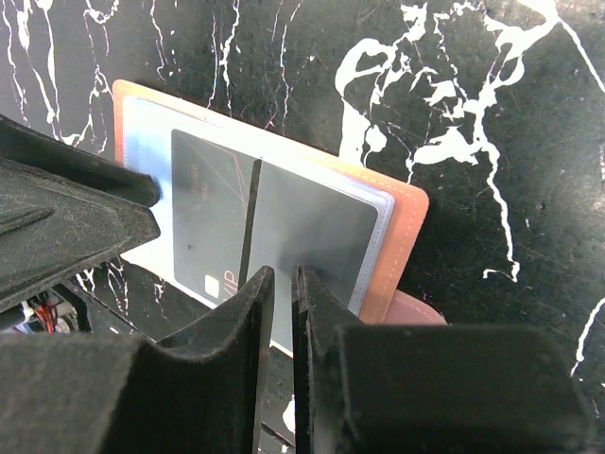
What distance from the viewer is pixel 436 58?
0.354 ft

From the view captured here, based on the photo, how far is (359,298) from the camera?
145 millimetres

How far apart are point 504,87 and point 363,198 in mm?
53

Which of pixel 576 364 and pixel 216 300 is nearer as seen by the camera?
pixel 576 364

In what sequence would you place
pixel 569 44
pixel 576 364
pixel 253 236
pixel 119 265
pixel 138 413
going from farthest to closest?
1. pixel 119 265
2. pixel 253 236
3. pixel 576 364
4. pixel 569 44
5. pixel 138 413

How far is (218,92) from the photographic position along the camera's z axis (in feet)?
0.51

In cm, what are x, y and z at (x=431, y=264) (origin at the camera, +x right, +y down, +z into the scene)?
(4.5, 1.2, 13.1)

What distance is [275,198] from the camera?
0.493ft

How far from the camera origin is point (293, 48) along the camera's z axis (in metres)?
0.13

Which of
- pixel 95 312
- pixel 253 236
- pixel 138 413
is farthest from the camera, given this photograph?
pixel 95 312

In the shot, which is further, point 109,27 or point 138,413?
point 109,27

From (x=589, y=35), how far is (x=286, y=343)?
16.0 cm

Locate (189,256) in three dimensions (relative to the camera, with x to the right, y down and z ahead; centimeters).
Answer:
(-5.9, 1.4, 19.4)

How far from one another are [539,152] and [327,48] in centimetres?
7.3

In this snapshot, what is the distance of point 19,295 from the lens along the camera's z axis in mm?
122

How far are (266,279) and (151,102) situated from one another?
0.10 metres

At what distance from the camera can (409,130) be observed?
0.391 ft

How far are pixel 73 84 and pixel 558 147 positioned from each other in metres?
0.23

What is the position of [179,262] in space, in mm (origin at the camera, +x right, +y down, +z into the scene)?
(-67, 17, 202)

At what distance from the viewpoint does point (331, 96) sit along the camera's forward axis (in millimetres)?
129

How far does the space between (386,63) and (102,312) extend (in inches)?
11.62

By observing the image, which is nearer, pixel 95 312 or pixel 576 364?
pixel 576 364

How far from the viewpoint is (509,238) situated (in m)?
0.11
